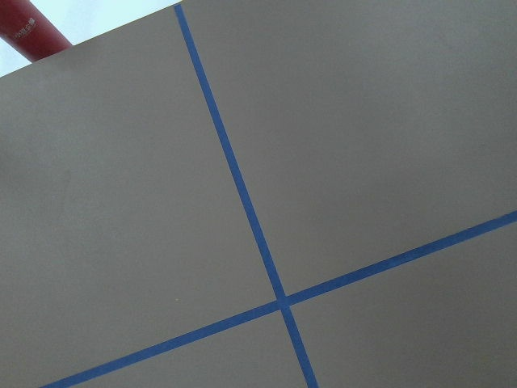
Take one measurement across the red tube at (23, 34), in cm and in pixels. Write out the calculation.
Actual span ~ 6.0 cm
Edges: (12, 46), (43, 15)
Apparent span = sqrt((43 - 12)**2 + (46 - 15)**2) = 44 px
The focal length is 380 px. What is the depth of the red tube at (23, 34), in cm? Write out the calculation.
Distance from the camera = focal length * actual span / apparent span = 380 * 6.0 / 44 = 51.8 cm
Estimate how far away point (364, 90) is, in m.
0.432
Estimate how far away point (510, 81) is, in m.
0.412
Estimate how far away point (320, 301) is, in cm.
38.6
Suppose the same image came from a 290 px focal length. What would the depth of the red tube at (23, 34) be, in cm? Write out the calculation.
Distance from the camera = focal length * actual span / apparent span = 290 * 6.0 / 44 = 39.5 cm
